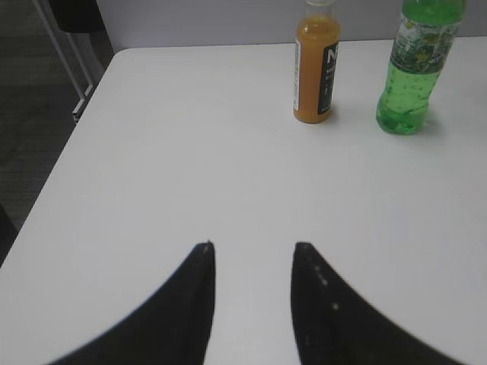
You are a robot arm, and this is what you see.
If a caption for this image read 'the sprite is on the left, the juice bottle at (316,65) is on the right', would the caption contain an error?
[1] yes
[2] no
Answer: [1]
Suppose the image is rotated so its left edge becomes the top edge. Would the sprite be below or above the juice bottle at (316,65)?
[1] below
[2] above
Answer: [1]
